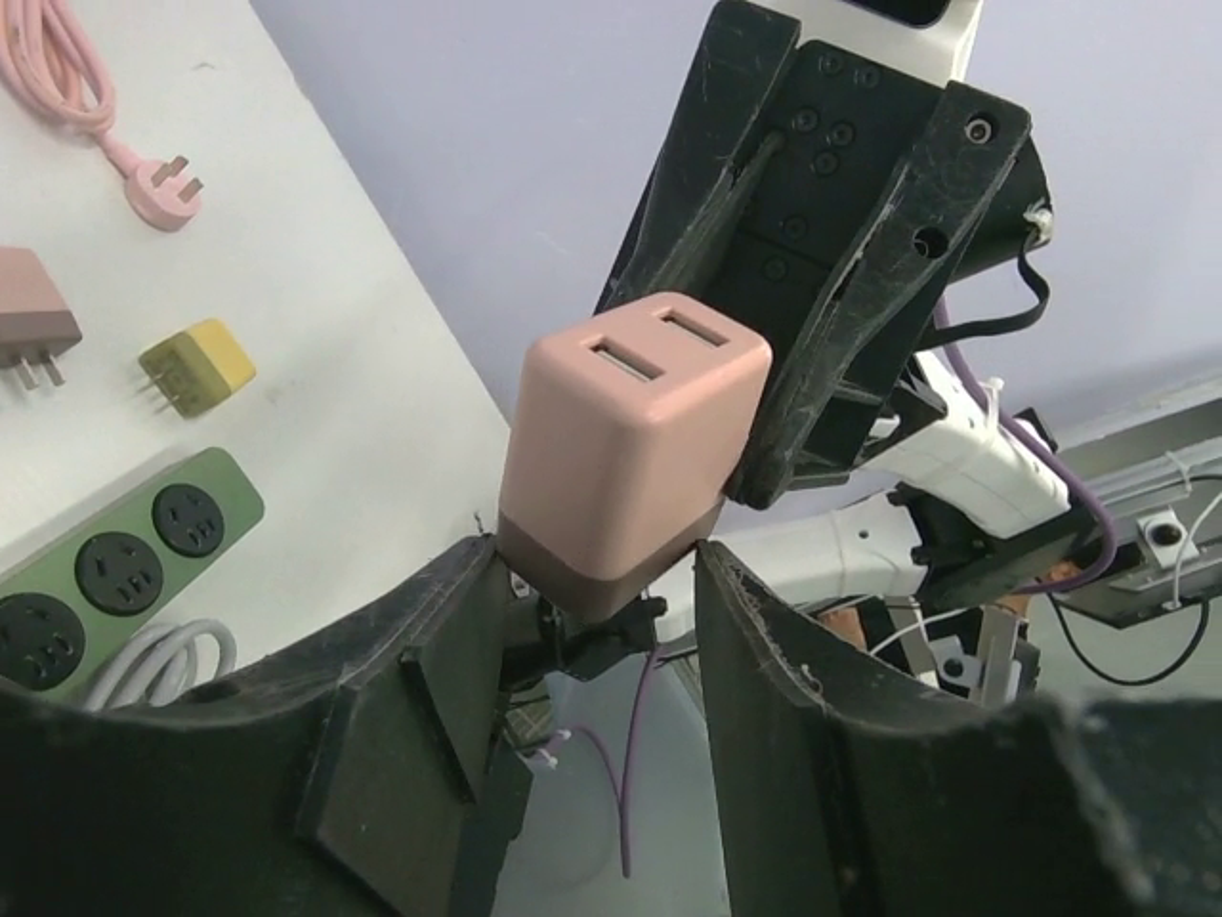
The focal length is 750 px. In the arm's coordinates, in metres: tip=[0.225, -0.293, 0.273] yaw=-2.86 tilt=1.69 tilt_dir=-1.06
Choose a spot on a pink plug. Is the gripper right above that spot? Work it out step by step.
Pink plug: pixel (631, 449)
Going straight down, the gripper lands at: (596, 546)
Gap right in the picture ~ -0.034 m (measured in the arm's xy plane; from this camera angle, the point appears right of the landing spot)
Gap up in the picture ~ -0.027 m (measured in the arm's xy plane; from this camera angle, the point appears above the landing spot)
Picture right, in the arm's axes = (cos(yaw), sin(yaw)) = (cos(-2.86), sin(-2.86)) = (-0.961, -0.278)
Picture up, in the arm's axes = (-sin(yaw), cos(yaw)) = (0.278, -0.961)
Move = gap right * picture right + gap up * picture up = -0.034 * (-0.961, -0.278) + (-0.027) * (0.278, -0.961) = (0.025, 0.035) m
New position = tip + move = (0.225, -0.293) + (0.025, 0.035) = (0.250, -0.258) m
Distance to move = sqrt(0.025**2 + 0.035**2) = 0.043 m
Lined up (within 0.02 m)? 0.043 >= 0.02, so no
